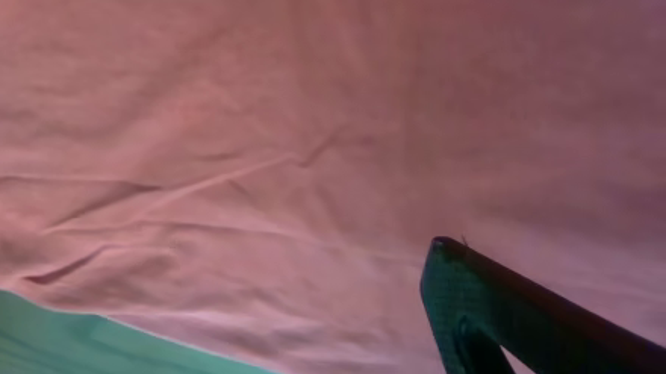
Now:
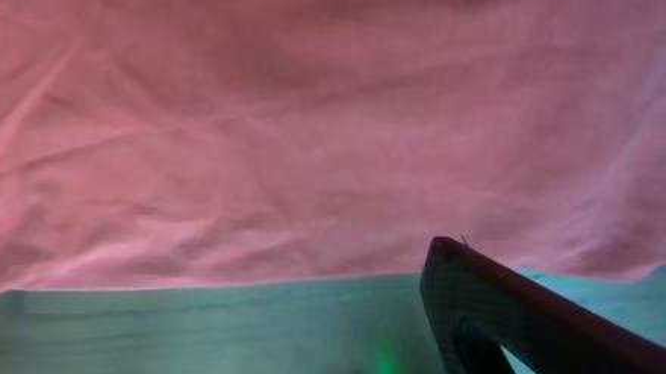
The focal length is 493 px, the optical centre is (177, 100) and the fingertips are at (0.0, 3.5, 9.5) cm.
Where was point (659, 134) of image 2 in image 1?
out of view
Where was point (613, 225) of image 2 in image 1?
out of view
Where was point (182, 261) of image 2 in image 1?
[275, 346]
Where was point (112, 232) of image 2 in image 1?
[223, 302]
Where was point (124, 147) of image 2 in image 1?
[277, 244]
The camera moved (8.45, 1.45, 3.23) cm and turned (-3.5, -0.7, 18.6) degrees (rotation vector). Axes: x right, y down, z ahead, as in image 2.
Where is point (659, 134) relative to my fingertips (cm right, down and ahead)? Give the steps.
Match in image 1: out of view, so can't triangulate
Depth by eye ≈ 13.7 cm
Right of the camera ≈ 13.6 cm
Down from the camera ≈ 0.9 cm
From the fingertips = (right, down, depth) - fingertips = (13.6, 0.9, 13.7) - (0.0, 3.5, 9.5) = (13.6, -2.6, 4.2) cm
Between the fingers? no
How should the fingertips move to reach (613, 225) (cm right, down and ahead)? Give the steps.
Match in image 1: out of view, so can't triangulate
Depth by eye ≈ 15.7 cm
Right of the camera ≈ 14.1 cm
Down from the camera ≈ 4.0 cm
From the fingertips = (right, down, depth) - fingertips = (14.1, 4.0, 15.7) - (0.0, 3.5, 9.5) = (14.1, 0.5, 6.2) cm
Between the fingers? no
